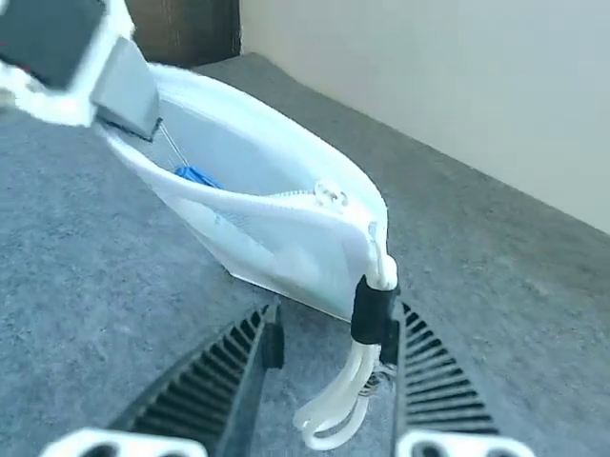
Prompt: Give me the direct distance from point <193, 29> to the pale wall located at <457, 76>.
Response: 43.1 cm

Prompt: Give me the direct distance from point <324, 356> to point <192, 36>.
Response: 58.2 cm

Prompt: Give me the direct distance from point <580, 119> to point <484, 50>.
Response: 11.4 cm

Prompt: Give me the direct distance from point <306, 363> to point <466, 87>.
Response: 34.3 cm

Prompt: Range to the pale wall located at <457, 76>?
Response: 46.8 cm

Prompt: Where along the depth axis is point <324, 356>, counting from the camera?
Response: 30.4 cm

